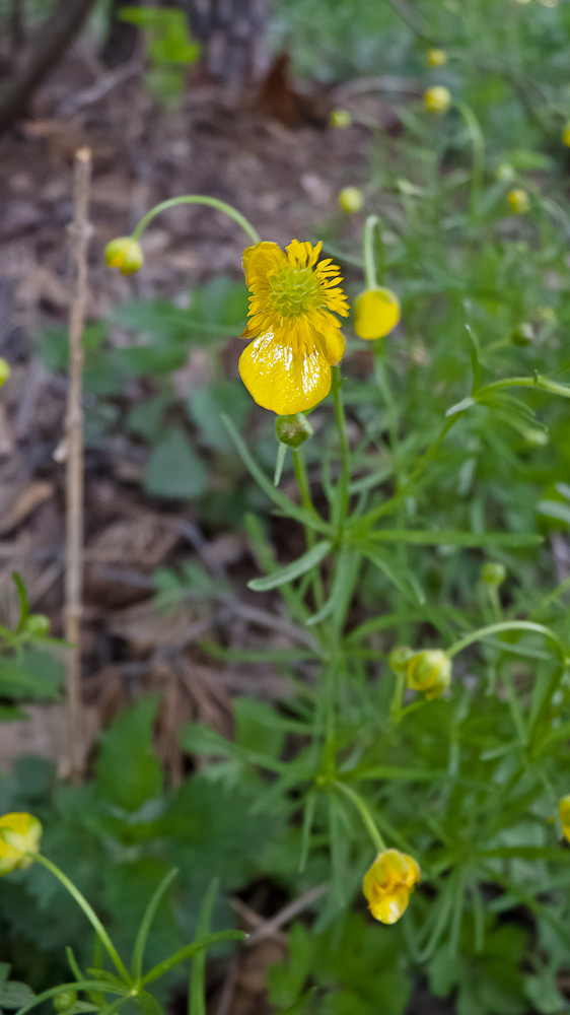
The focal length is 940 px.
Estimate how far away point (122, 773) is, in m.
0.181
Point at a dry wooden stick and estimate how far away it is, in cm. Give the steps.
Location: (75, 463)
Edges: (75, 777), (80, 148)
Size in the image = √((80 − 75)² + (777 − 148)²) = 629 px
True size ≈ 12.4 cm
Distance from the camera = focal length × true size ÷ size in the image = 940 × 12.4 ÷ 629 = 18.5 cm
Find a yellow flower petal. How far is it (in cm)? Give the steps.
Location: (284, 375)
Edges: (239, 358), (329, 390)
Size in the image = √((329 − 239)² + (390 − 358)²) = 96 px
True size ≈ 1.2 cm
Distance from the camera = focal length × true size ÷ size in the image = 940 × 1.2 ÷ 96 = 11.8 cm
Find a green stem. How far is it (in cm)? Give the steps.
Location: (345, 452)
Edges: (337, 366), (341, 529)
Size in the image = √((341 − 337)² + (529 − 366)²) = 163 px
True size ≈ 2.6 cm
Distance from the camera = focal length × true size ÷ size in the image = 940 × 2.6 ÷ 163 = 15.0 cm
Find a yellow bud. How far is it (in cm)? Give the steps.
Location: (390, 884)
Edges: (380, 921), (399, 850)
Size in the image = √((399 − 380)² + (921 − 850)²) = 73 px
True size ≈ 1.0 cm
Distance from the camera = focal length × true size ÷ size in the image = 940 × 1.0 ÷ 73 = 12.9 cm
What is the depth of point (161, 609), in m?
0.225
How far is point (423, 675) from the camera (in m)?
0.135
